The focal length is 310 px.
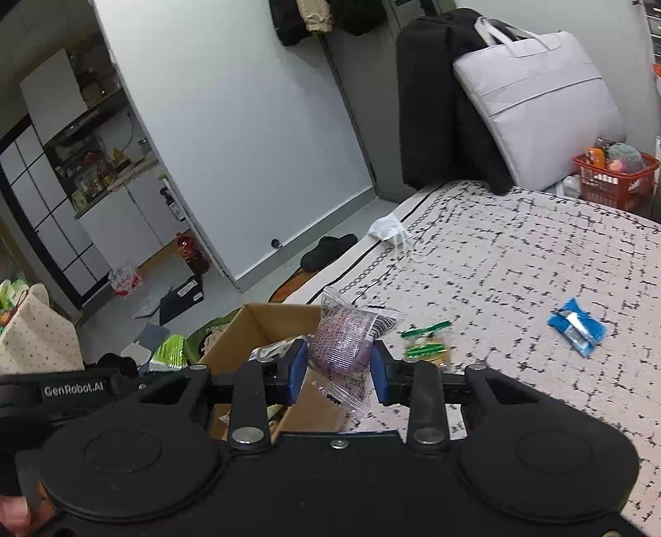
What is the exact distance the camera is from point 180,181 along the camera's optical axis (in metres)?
1.12

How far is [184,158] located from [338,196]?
80.0 cm

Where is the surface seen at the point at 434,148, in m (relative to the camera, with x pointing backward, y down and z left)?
(-0.527, -0.229, -0.178)

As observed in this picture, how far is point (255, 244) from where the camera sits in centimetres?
141.1

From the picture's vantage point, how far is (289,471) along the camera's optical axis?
0.05 metres

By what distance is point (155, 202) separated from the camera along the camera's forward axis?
2.06m

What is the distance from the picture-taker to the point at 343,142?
1.49 meters

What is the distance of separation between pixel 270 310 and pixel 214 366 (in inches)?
3.88

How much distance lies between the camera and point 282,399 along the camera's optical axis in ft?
0.30

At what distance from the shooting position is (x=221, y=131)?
3.745 ft

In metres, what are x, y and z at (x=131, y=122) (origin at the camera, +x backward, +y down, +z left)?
(-2.050, -1.331, 1.860)

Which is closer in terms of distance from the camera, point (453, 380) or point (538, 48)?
point (453, 380)

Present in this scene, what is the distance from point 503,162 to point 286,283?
1058 millimetres

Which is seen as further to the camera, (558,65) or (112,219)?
(112,219)

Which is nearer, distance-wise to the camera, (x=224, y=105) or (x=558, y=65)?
(x=558, y=65)

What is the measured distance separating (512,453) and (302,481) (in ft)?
0.13

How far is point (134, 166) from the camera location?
79.50 inches
